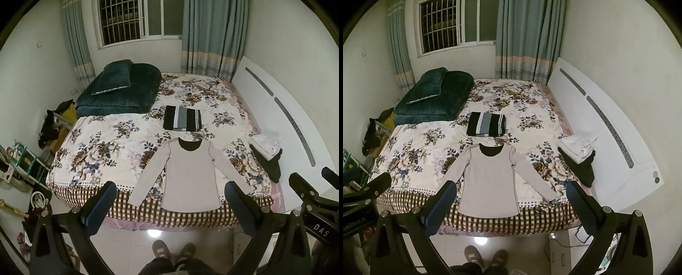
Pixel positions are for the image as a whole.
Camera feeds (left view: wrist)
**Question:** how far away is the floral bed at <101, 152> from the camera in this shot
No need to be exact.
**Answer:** 33 centimetres

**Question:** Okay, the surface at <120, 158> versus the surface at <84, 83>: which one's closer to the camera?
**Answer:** The surface at <120, 158>

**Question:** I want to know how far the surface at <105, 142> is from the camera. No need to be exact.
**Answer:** 35 centimetres

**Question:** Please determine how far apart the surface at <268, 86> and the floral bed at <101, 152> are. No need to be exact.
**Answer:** 57 centimetres

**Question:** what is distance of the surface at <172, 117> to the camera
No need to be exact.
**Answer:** 36 centimetres

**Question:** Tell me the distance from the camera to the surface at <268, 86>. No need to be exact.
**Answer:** 31 centimetres

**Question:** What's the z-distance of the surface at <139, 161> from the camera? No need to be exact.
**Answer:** 30 centimetres

